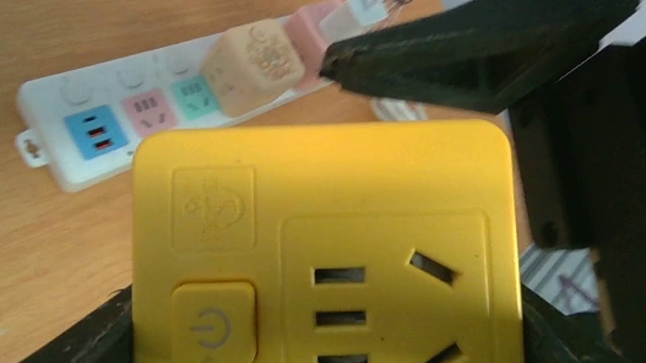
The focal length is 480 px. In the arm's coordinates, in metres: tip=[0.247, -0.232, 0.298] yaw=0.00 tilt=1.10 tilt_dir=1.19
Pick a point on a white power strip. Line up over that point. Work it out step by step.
White power strip: at (185, 104)
Where the gripper would land: (331, 301)
Gap right in the image ≈ 0.036 m, after correcting for the viewing angle (in raw pixels, the point is left of the landing spot)
Gap up in the image ≈ 0.189 m
Image right, in the arm's axes = (cos(yaw), sin(yaw)) = (cos(0.00), sin(0.00)) = (1.000, 0.000)
Image up, in the arm's axes = (-sin(yaw), cos(yaw)) = (0.000, 1.000)
Move = gap right * image right + gap up * image up = 0.036 * (1.000, 0.000) + 0.189 * (0.000, 1.000) = (0.036, 0.189) m
Target = tip + move = (0.247, -0.232) + (0.036, 0.189) = (0.283, -0.043) m
Distance to move = sqrt(0.036^2 + 0.189^2) = 0.192 m
Lined up before moving (within 0.02 m)? 0.192 >= 0.02, so no
